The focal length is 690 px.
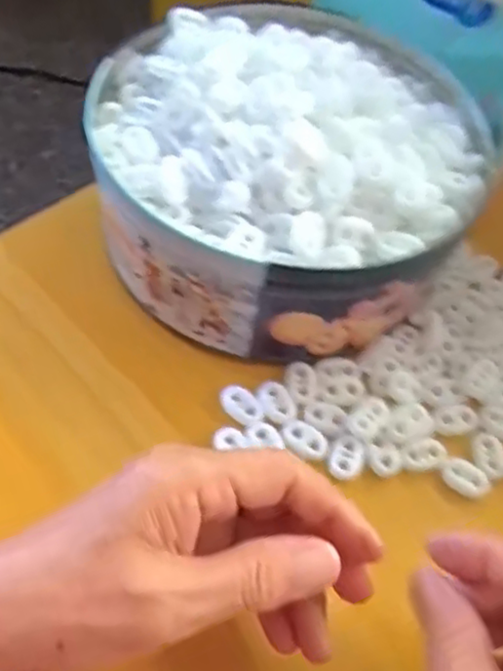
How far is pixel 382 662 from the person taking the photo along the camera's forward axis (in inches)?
11.16

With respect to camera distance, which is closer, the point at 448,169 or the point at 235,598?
the point at 235,598

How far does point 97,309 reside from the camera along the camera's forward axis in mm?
359

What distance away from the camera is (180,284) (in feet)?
1.04

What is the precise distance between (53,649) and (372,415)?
0.18 meters

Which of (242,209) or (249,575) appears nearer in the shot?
(249,575)

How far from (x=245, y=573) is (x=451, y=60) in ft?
0.98

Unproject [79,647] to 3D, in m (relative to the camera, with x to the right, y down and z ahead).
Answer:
(-0.053, 0.095, 0.206)

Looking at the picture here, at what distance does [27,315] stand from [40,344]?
17 millimetres

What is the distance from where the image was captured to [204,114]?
0.33 m

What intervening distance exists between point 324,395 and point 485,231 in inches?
6.59

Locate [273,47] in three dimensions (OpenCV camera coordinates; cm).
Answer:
(1.1, -14.6, 35.4)

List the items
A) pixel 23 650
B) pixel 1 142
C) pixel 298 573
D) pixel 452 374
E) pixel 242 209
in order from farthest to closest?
pixel 1 142, pixel 452 374, pixel 242 209, pixel 298 573, pixel 23 650

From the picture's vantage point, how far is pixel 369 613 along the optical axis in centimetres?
29.2

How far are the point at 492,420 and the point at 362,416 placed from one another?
69 millimetres

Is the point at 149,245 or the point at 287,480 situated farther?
the point at 149,245

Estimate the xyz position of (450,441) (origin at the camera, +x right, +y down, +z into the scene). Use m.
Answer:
(0.099, 0.052, 0.340)

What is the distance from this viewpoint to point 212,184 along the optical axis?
1.034ft

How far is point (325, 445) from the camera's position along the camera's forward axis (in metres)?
0.32

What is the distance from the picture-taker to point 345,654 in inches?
11.16

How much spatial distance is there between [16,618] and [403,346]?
22.7 cm

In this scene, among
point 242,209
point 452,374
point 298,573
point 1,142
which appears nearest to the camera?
point 298,573

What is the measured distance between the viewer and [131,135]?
1.100ft
